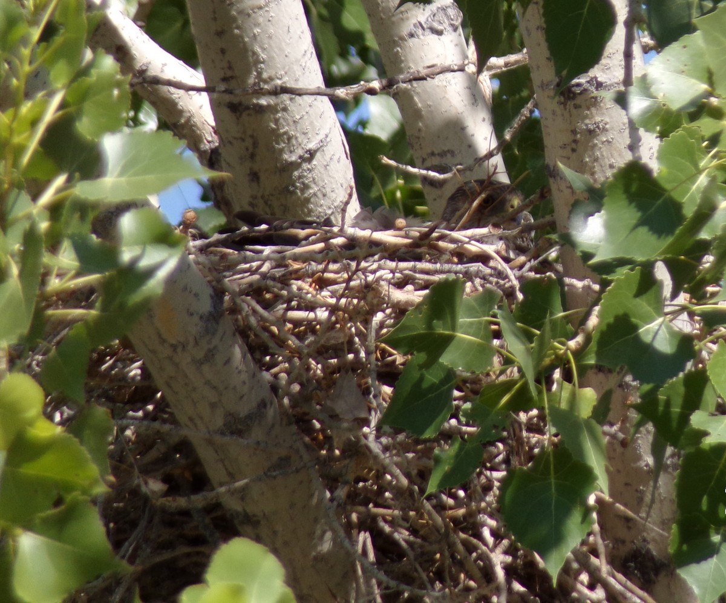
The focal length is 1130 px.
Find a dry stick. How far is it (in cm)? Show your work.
Position in the image: (331, 91)
Edge pixels: (131, 84), (526, 58)
Size in the image = √((526 - 131)² + (84 - 58)²) = 396 px
True size ≈ 44.2 cm
Distance = focal length × true size / size in the image = 1130 × 44.2 / 396 = 126.1 cm
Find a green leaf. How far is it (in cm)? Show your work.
Position in the image: (140, 166)
Edge pixels: (76, 186), (211, 170)
Size in the image = √((211 - 76)² + (186 - 170)²) = 136 px
True size ≈ 9.4 cm
Distance = focal length × true size / size in the image = 1130 × 9.4 / 136 = 78.1 cm
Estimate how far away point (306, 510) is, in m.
1.20
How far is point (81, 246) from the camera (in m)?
0.77
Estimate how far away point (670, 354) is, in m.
0.93
